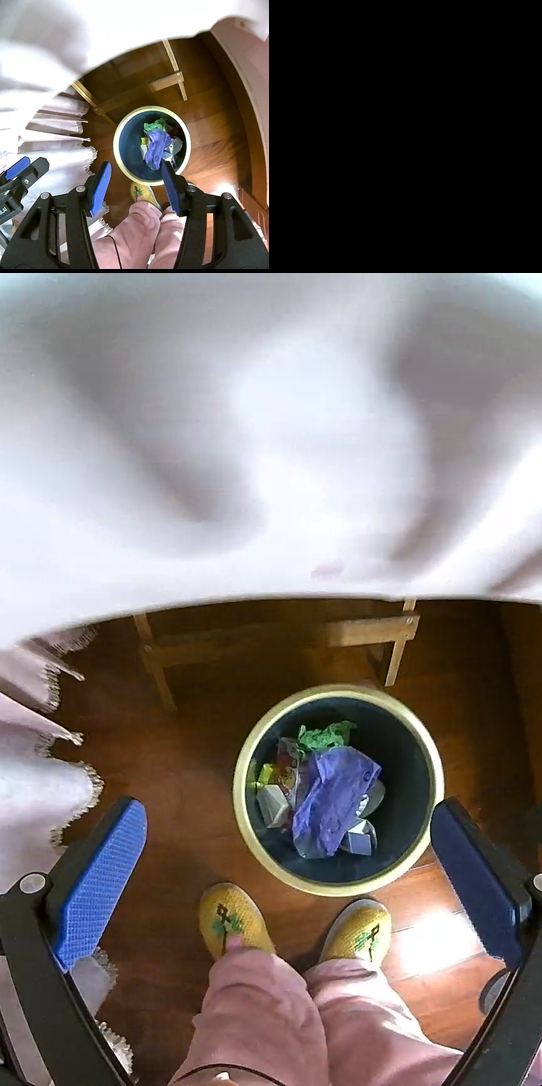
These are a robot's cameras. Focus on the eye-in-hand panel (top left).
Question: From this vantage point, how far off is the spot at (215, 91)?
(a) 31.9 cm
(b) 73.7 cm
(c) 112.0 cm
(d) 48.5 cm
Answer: d

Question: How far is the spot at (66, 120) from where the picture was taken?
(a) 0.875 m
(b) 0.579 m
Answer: b

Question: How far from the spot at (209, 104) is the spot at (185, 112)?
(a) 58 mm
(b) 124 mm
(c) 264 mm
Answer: b

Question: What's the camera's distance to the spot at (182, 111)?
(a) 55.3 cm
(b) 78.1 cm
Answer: a

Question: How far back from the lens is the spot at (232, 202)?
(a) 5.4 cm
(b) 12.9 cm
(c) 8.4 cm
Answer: a

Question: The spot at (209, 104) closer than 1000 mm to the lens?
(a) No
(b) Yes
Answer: b

